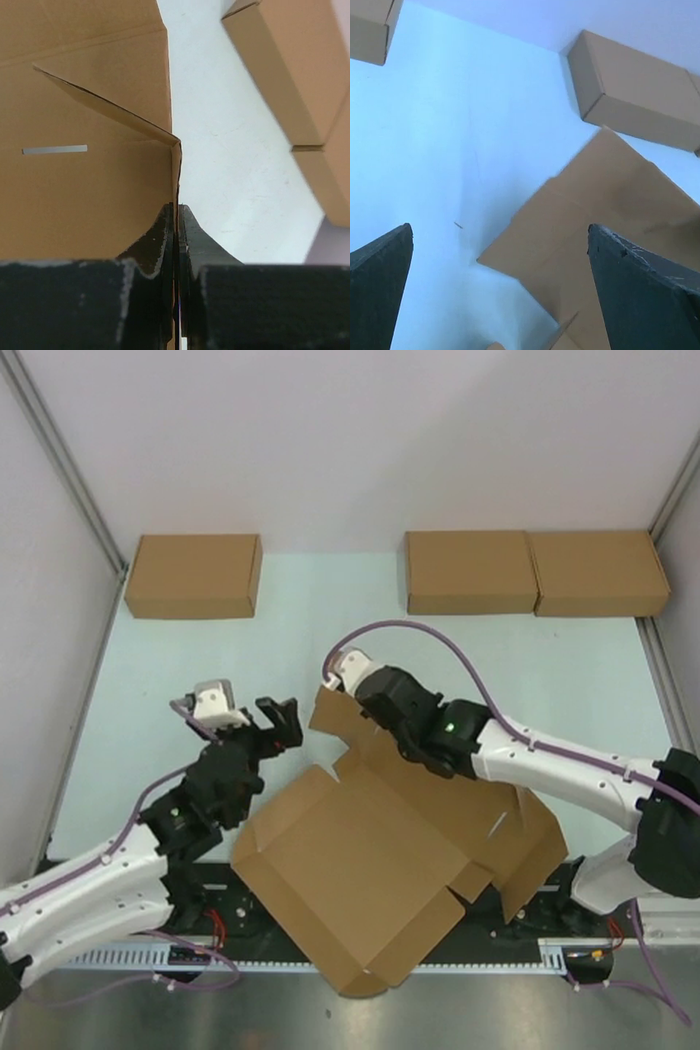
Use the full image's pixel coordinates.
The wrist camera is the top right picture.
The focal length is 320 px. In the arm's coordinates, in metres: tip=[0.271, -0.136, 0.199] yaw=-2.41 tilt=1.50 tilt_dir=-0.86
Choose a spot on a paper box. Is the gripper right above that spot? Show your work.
Paper box: pixel (623, 217)
Where the gripper would land: (423, 326)
Gap right in the image ≈ 0.148 m
Gap up in the image ≈ 0.079 m
Image right, in the arm's axes = (cos(yaw), sin(yaw)) = (cos(-2.41), sin(-2.41)) = (-0.744, -0.668)
Image up, in the arm's axes = (-sin(yaw), cos(yaw)) = (0.668, -0.744)
Move = gap right * image right + gap up * image up = 0.148 * (-0.744, -0.668) + 0.079 * (0.668, -0.744) = (-0.057, -0.158) m
New position = tip + move = (0.271, -0.136) + (-0.057, -0.158) = (0.214, -0.294) m
Distance to move = sqrt((-0.057)^2 + (-0.158)^2) = 0.168 m
Lined up (within 0.02 m)? 0.168 >= 0.02, so no
